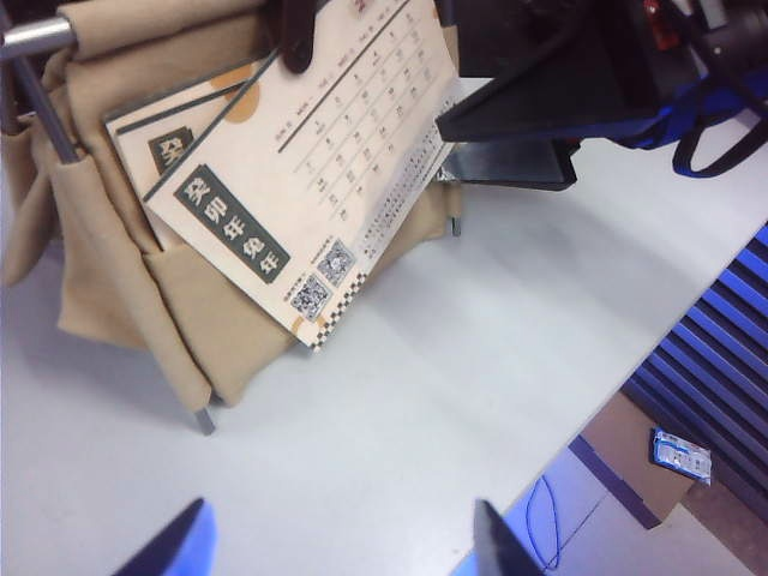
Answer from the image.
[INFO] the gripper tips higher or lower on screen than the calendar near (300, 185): lower
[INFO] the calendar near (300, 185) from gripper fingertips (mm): 154
